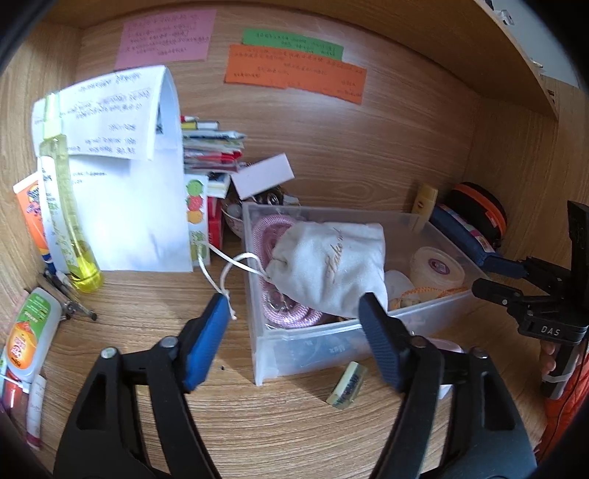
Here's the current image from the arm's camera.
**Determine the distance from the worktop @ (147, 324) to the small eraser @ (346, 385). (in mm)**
About 185 millimetres.

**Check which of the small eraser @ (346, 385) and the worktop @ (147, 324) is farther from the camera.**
That would be the worktop.

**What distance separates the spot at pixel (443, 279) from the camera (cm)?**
19.2 centimetres from the camera.

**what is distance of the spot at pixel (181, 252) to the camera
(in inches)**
It's roughly 9.2 inches from the lens.

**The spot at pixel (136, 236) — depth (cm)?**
Approximately 20.6 centimetres.

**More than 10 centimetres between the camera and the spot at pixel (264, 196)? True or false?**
True

